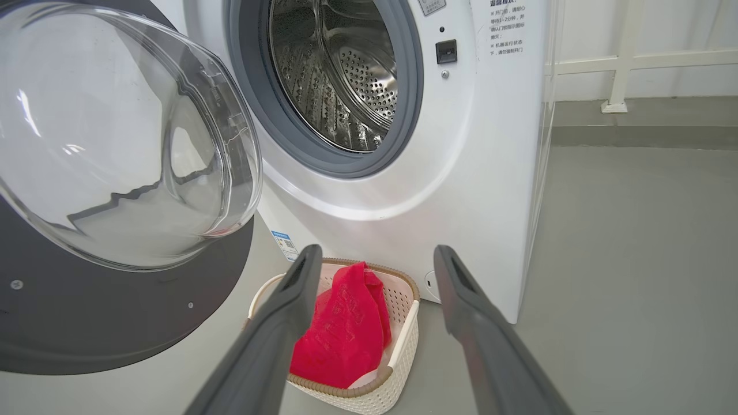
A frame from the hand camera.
* **the point at <491, 204> distance to camera:** 14 inches.
* **the white rail at <622, 62> distance to camera:** 33 inches.
* **the point at <579, 192> distance to camera:** 29 inches.
